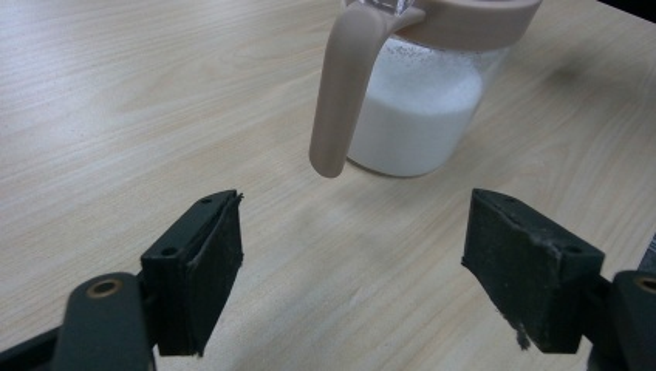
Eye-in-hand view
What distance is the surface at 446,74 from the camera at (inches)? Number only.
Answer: 5.3
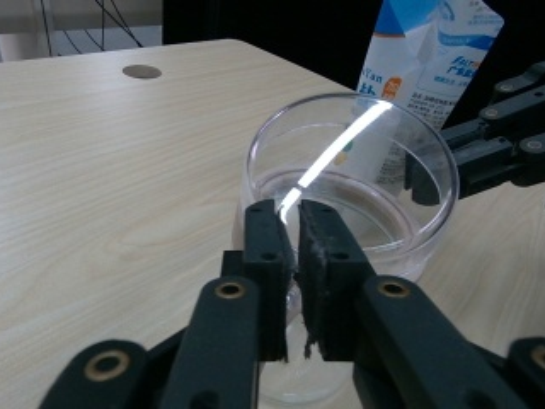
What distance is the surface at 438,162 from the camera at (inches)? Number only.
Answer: 5.9
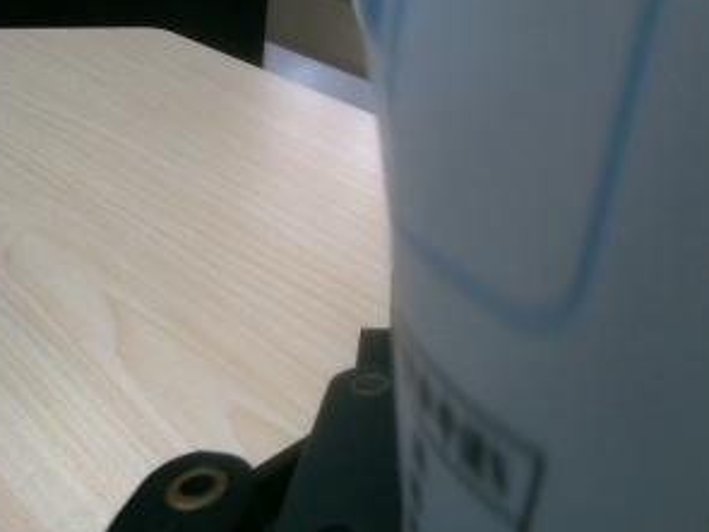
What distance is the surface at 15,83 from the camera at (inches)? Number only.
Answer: 17.7
